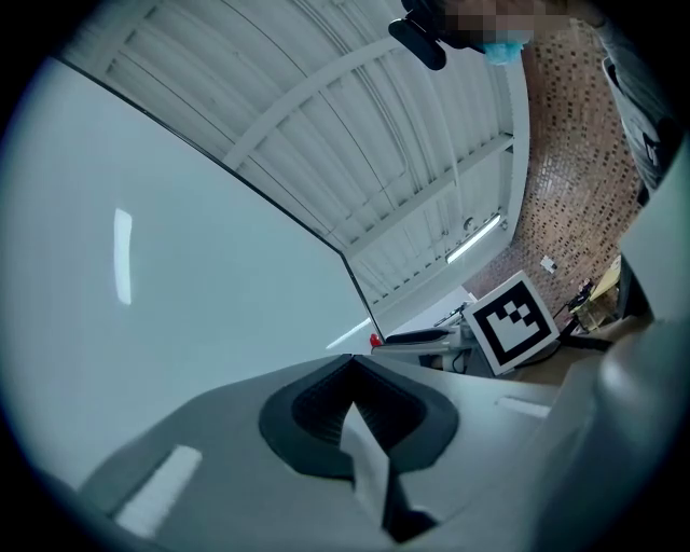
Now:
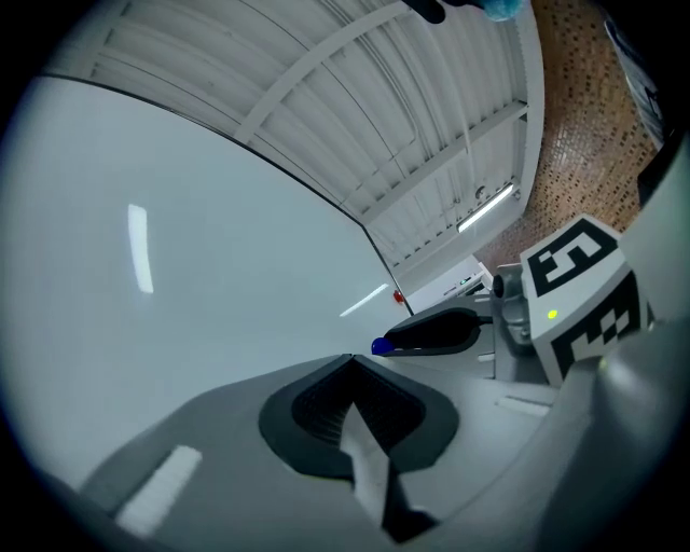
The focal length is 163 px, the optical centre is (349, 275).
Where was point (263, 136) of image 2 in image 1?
[256, 159]
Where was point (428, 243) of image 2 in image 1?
[417, 274]
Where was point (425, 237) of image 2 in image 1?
[414, 269]
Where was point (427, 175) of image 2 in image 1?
[416, 207]
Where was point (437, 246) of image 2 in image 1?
[426, 277]
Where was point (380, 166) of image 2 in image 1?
[369, 197]
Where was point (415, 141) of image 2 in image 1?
[405, 174]
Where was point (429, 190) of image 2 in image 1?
[418, 222]
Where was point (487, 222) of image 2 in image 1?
[475, 253]
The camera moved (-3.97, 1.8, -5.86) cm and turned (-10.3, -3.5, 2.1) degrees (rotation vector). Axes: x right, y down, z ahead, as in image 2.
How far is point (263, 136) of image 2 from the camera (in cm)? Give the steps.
In image 1: (256, 159)
Lens distortion: too large to triangulate
Depth by eye ≈ 95.4 cm
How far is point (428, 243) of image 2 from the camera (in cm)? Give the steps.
In image 1: (417, 274)
Lens distortion: small
Corrected for the turn = (417, 274) rotated by (10.3, 3.5, -2.1) degrees = (430, 241)
Disparity in x = 430 − 428 = 2 px, too small to triangulate
Depth by eye ≈ 286.8 cm
